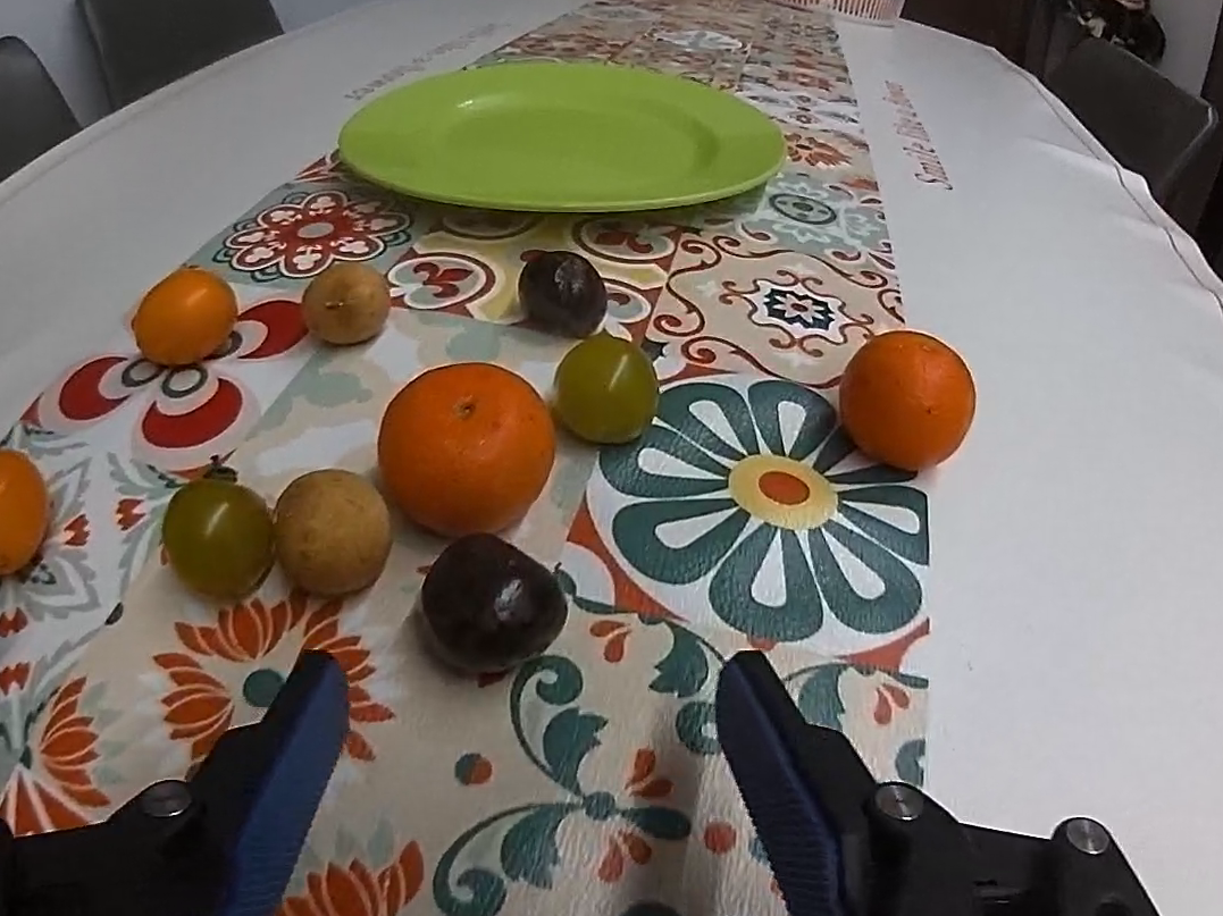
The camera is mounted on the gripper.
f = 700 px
breadth of the small dark fruit @ (494, 604) = 3 cm
the green fruit @ (608, 394) measured width = 3 cm
range to the green fruit @ (608, 394) = 18 cm
d(the green fruit @ (608, 394), the green plate @ (532, 137)) = 22 cm
sensor-to-small dark fruit @ (494, 604) distance = 13 cm
